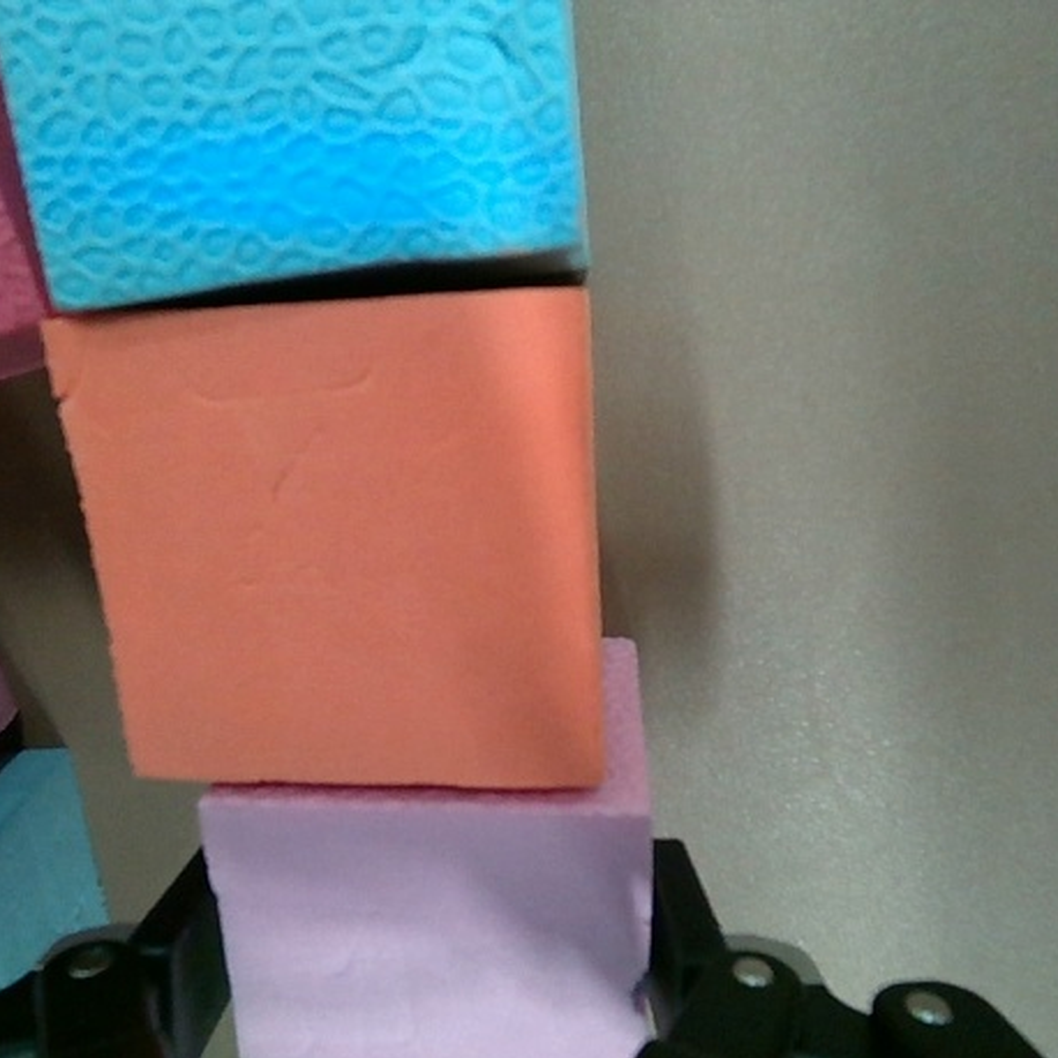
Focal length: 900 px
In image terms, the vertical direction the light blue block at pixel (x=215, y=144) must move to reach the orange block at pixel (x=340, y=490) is down.
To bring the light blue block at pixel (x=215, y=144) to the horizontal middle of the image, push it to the right.
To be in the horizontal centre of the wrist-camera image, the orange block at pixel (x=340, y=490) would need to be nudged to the right.
